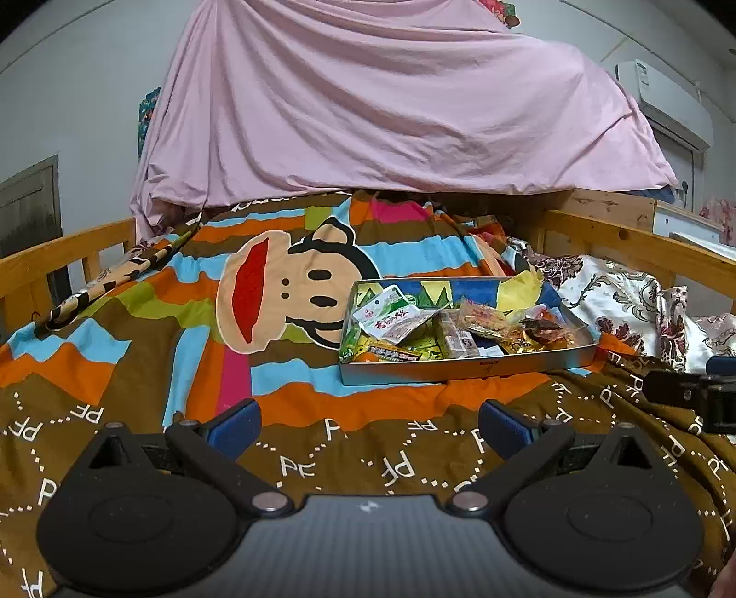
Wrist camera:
Depth order question: does the surface at x=375, y=62 come after the surface at x=145, y=94 going away from the camera? Return a boolean.
False
Distance of the surface at x=231, y=585 from the lens in centimetres? Answer in a sentence.
The camera sees the surface at x=231, y=585 at a depth of 3.6 centimeters.
Given 33 centimeters, is the surface at x=612, y=124 nearer the camera than that? Return a boolean.
False
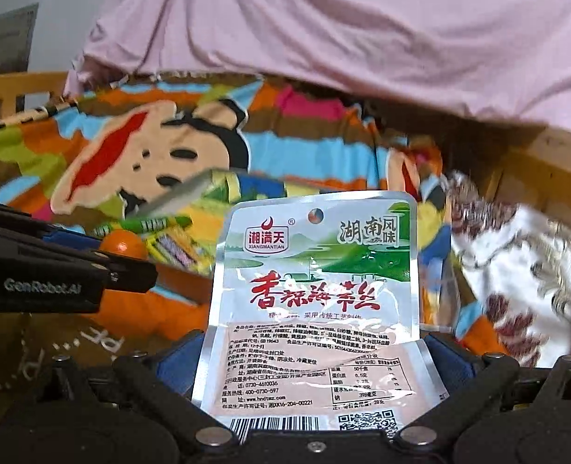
Depth order question: does the surface at x=80, y=359 come after the surface at x=354, y=22 going away from the camera? Return a boolean.
False
Distance of the surface at x=130, y=177 from the lens in centimetres? Answer in a sentence.
The camera sees the surface at x=130, y=177 at a depth of 50.5 centimeters.
Given 23 centimeters, is the surface at x=451, y=97 nearer the camera than that? Return a boolean.
False
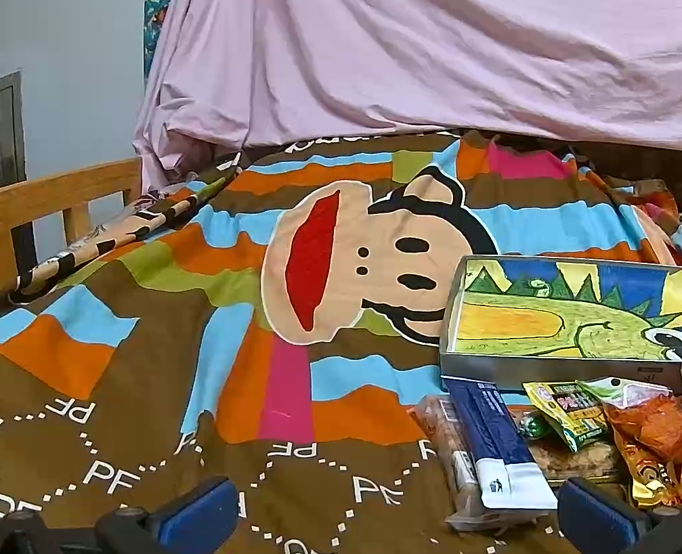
Depth order question: does the surface at x=319, y=432 come after the surface at x=192, y=178 going away from the camera? Return a boolean.
False
Distance of the surface at x=42, y=299 from the lens in centimetres? Answer in a sentence.
The camera sees the surface at x=42, y=299 at a depth of 45.9 centimeters.
Given 96 centimeters, is the surface at x=233, y=195 nearer the camera than that? Return a boolean.
True
